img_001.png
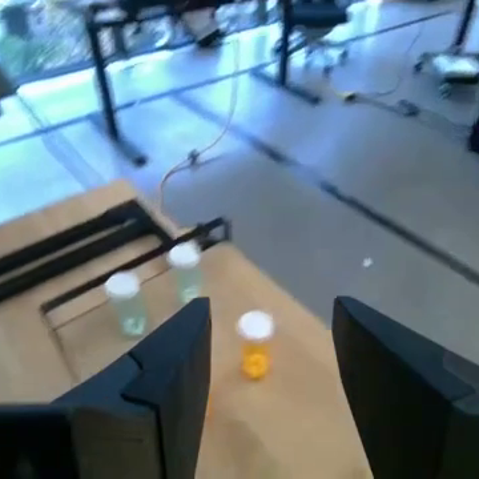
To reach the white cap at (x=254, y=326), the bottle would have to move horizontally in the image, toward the right.
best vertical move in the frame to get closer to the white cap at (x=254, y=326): down
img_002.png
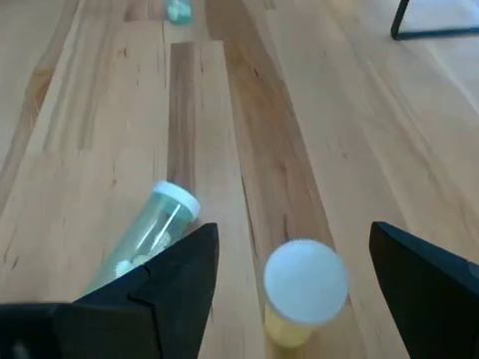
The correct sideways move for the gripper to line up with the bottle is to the left.
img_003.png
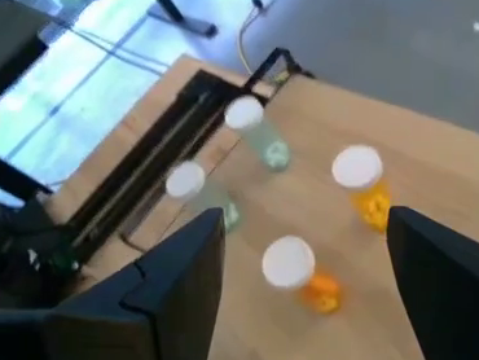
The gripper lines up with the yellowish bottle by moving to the right.
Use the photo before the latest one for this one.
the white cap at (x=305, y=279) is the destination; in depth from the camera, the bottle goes closer
